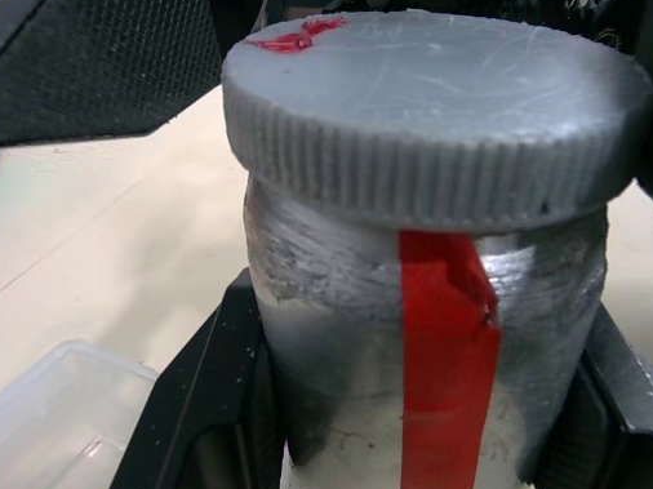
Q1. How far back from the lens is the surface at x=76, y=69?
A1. about 6.6 centimetres

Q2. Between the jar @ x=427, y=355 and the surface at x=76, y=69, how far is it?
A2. about 5.6 centimetres

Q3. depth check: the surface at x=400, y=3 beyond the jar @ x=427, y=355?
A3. yep

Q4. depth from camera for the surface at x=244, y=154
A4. about 5.6 centimetres

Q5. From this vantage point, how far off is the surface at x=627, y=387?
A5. about 5.9 centimetres

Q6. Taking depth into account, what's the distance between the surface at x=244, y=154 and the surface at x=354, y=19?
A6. about 3.2 centimetres

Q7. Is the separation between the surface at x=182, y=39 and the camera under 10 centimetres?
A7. yep

